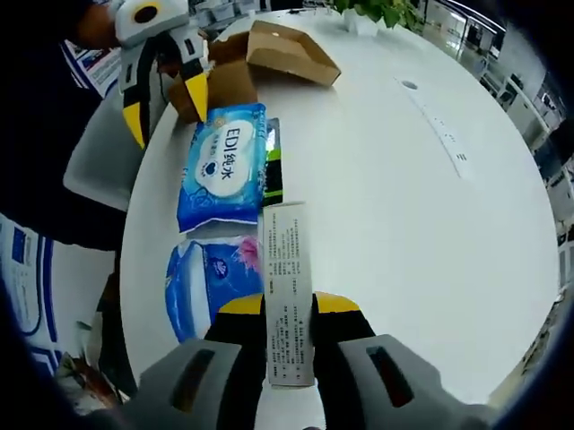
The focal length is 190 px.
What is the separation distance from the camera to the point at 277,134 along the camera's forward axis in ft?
0.849

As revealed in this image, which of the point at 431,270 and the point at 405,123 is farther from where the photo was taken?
the point at 405,123

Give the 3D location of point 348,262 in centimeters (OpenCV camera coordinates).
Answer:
(6.3, 5.3, 18.4)

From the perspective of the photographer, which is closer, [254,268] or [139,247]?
[254,268]

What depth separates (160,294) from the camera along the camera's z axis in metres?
0.193

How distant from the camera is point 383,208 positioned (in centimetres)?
20.0

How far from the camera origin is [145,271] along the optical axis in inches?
8.16

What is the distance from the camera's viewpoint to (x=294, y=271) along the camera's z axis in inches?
4.07

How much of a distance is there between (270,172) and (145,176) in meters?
0.250

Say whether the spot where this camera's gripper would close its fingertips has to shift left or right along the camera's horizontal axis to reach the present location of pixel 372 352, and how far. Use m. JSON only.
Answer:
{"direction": "right", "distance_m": 0.019}

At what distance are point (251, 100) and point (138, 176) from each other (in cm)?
26.4

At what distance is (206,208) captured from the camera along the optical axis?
193mm

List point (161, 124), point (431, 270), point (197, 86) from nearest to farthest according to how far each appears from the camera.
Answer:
1. point (197, 86)
2. point (431, 270)
3. point (161, 124)

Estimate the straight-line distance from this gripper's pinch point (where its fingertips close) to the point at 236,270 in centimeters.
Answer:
5.9

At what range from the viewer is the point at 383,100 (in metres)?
0.272

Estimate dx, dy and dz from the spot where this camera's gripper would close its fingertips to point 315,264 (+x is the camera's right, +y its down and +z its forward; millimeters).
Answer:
(17, -1, 60)

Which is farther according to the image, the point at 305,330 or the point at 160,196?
the point at 160,196

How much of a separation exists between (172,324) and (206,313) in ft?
0.139

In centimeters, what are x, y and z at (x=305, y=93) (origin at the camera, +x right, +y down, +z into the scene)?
(3.2, -21.6, 29.6)

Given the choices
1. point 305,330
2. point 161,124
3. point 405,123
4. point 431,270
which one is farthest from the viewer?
point 161,124

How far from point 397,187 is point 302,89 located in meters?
0.249

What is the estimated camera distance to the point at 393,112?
0.258 meters

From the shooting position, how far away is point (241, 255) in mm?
158

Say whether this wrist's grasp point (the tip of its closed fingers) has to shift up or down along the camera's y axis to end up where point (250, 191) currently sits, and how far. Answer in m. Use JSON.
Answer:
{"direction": "up", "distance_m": 0.077}

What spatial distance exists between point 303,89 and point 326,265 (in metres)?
0.311

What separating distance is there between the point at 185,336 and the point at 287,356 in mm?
98

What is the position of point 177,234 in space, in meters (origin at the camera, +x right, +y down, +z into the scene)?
(-0.149, 0.030, 0.222)
